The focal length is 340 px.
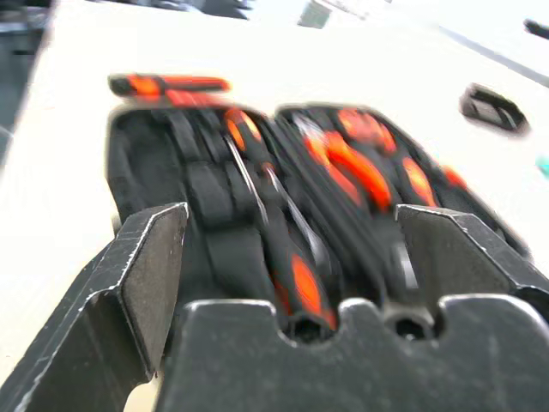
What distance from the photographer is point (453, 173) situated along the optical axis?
330 mm

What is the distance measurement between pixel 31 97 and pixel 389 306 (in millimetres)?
380

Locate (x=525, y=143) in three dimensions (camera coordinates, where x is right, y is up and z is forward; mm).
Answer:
(395, 94, 518)

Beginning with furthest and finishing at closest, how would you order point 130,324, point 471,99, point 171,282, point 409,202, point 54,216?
point 471,99 → point 409,202 → point 54,216 → point 171,282 → point 130,324

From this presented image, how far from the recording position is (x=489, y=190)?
1.283 feet

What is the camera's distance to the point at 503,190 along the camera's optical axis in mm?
398

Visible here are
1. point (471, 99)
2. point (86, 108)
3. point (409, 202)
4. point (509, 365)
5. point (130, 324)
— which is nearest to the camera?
point (509, 365)

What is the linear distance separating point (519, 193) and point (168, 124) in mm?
406

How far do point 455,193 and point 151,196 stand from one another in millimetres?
263

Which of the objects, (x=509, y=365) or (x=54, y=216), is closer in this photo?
(x=509, y=365)

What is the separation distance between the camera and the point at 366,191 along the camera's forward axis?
0.28 m

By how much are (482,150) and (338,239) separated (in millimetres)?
355

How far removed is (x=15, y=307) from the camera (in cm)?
18.2

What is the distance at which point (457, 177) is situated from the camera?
32.8 centimetres

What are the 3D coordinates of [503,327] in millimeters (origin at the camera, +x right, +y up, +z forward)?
(31, -16, 44)

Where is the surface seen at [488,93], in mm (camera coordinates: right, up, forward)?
(391, 199, 601)

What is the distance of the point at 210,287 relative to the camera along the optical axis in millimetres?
197

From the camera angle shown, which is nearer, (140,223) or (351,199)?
(140,223)

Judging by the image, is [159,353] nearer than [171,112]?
Yes

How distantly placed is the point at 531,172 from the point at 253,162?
395mm

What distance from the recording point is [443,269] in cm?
7.7

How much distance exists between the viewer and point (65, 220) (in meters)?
0.23
